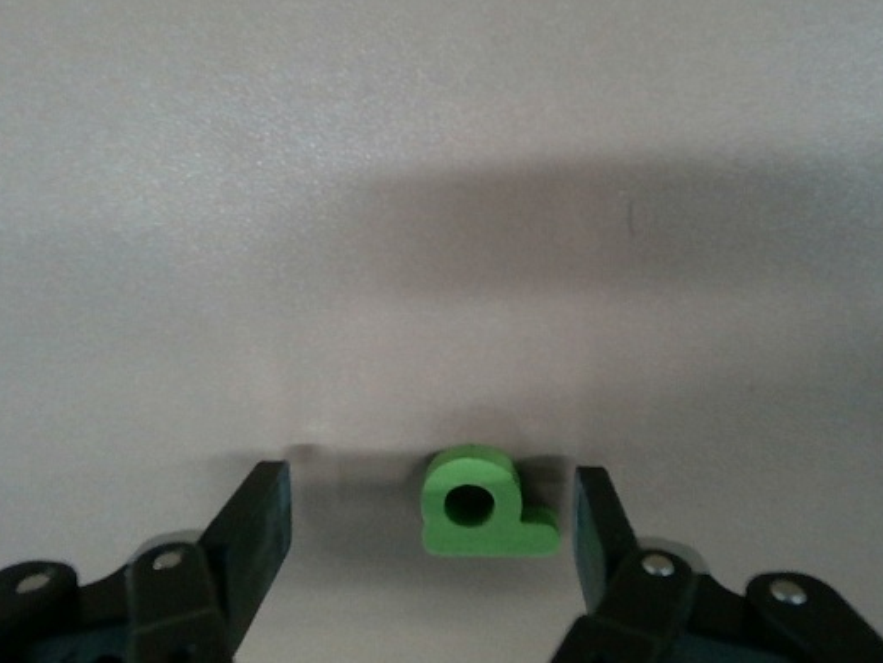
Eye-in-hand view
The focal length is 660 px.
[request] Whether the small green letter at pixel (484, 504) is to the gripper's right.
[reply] yes
